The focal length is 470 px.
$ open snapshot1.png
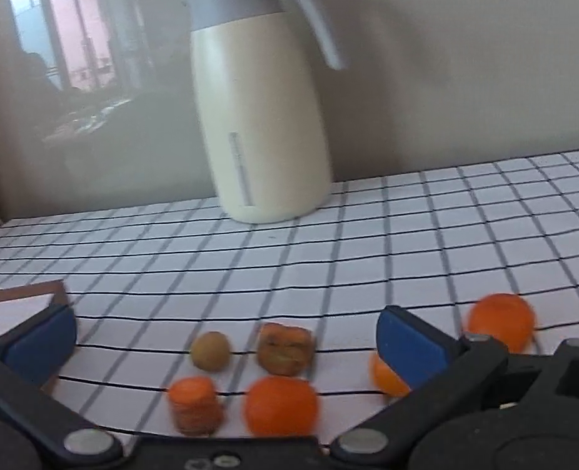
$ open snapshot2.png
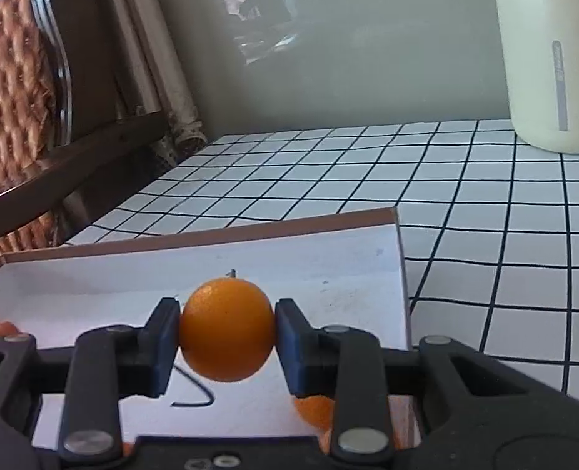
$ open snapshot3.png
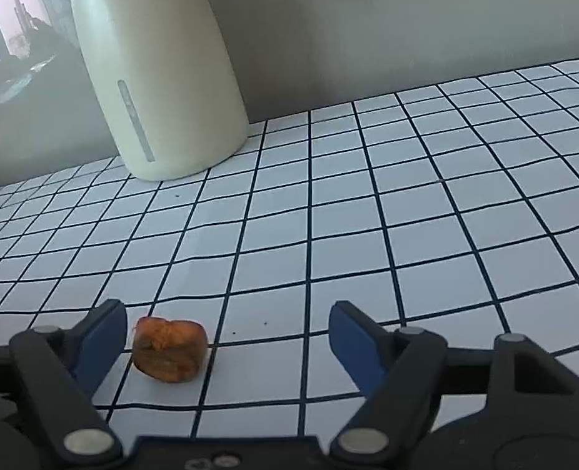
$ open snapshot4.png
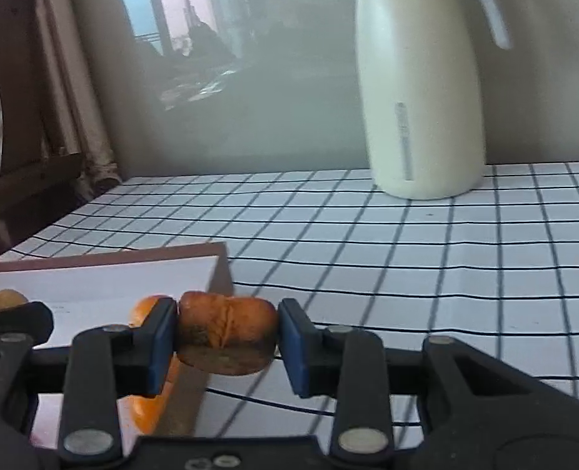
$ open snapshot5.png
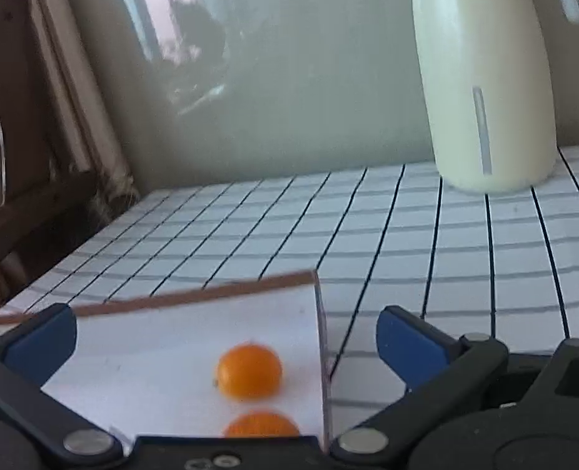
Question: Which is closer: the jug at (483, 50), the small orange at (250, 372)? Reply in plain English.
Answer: It looks like the small orange is nearer.

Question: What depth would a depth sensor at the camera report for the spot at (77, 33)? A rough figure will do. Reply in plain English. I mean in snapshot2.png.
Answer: The depth is 23 inches.

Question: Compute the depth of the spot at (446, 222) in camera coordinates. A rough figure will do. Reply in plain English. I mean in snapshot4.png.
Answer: About 17 inches.

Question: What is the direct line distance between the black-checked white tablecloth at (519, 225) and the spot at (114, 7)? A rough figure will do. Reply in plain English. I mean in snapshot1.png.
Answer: 23 inches or so.

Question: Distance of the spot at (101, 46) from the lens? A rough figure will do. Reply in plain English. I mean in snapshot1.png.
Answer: 23 inches, roughly.

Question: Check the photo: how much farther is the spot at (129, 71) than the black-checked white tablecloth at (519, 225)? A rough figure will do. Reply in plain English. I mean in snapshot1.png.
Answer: Approximately 8 inches.

